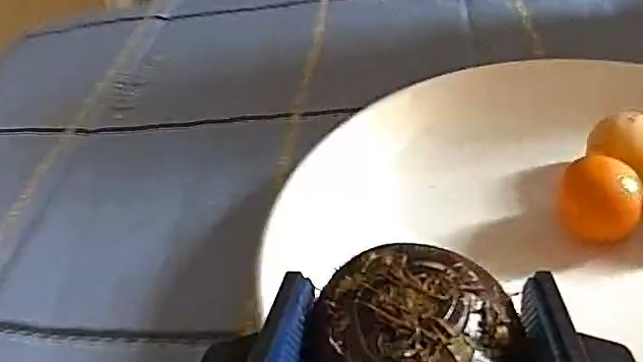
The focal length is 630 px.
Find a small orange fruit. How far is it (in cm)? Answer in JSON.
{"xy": [602, 193], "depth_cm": 23.6}
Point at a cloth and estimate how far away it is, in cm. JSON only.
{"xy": [60, 248], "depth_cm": 27.5}
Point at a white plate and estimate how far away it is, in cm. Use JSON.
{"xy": [455, 161], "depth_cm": 30.0}
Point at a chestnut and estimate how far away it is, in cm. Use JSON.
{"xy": [415, 340], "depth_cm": 10.2}
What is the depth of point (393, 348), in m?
0.101
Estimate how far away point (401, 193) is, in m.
0.280
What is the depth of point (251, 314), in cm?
24.1
